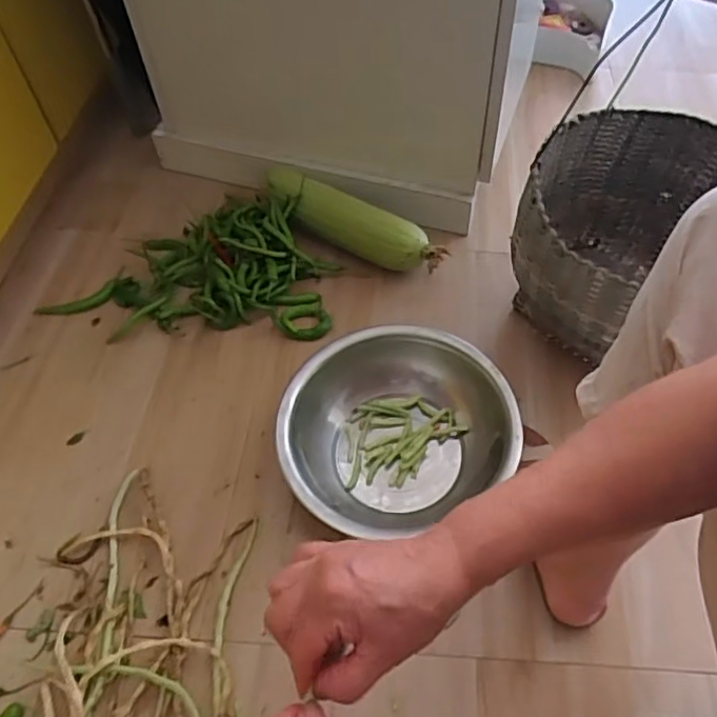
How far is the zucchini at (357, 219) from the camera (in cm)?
99.2
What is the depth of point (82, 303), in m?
0.946
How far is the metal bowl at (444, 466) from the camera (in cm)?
77.8
